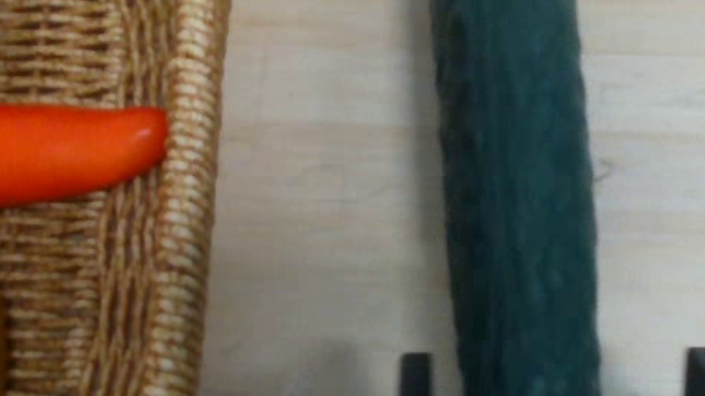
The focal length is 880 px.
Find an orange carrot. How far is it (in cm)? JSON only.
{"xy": [12, 154], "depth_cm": 23.0}
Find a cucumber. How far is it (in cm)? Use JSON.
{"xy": [504, 21], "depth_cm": 21.0}
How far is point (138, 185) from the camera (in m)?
0.247
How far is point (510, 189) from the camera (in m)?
0.201
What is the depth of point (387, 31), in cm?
26.9
